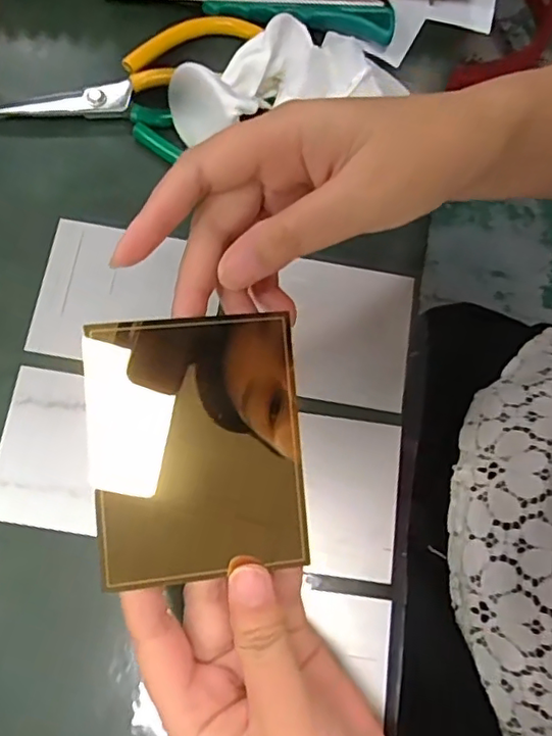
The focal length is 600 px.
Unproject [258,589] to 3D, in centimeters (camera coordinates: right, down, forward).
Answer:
(-0.7, 8.1, 22.7)

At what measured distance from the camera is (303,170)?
0.745 ft

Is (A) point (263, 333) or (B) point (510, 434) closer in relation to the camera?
(A) point (263, 333)

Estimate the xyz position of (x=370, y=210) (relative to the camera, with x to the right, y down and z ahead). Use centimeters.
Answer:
(3.5, -6.1, 22.5)

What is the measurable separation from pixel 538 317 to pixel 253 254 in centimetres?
106.1

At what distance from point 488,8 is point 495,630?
15.67 inches

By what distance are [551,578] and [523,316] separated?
0.876m

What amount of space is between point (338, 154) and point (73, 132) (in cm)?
20.1

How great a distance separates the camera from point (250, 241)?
0.225 meters

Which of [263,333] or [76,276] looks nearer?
[263,333]

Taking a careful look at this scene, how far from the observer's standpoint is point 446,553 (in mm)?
417

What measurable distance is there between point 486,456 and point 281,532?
21.5 centimetres

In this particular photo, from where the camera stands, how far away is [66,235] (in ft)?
1.099

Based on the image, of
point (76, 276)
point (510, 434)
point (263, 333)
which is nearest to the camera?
point (263, 333)

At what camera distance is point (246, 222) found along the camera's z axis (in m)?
0.236

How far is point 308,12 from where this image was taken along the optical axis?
36.2cm

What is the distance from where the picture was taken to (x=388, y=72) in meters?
0.375

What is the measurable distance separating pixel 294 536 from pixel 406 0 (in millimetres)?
345

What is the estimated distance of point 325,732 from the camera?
22.3cm

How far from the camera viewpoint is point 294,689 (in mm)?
226

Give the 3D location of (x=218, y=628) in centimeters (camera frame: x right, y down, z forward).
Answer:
(-2.3, 10.0, 24.0)

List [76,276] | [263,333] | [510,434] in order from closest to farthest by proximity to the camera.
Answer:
1. [263,333]
2. [76,276]
3. [510,434]
